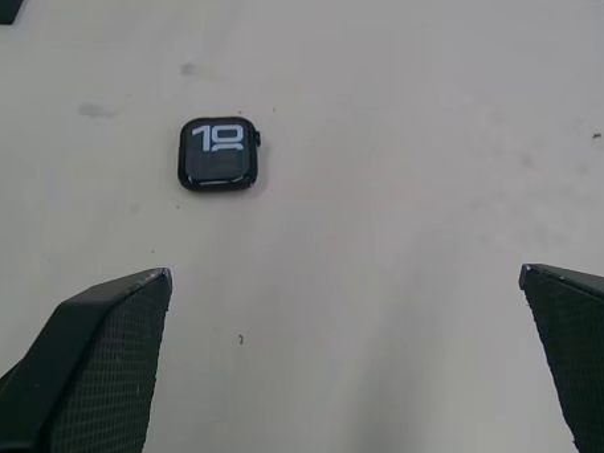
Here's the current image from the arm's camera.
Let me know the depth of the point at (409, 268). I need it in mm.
214 millimeters.
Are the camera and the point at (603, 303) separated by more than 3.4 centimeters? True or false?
True.
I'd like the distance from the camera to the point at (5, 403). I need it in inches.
2.3 inches.
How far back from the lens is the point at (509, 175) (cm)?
24.3 centimeters.
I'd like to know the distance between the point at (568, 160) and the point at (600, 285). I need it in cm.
18.9 centimeters.
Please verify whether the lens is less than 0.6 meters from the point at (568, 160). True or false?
True.
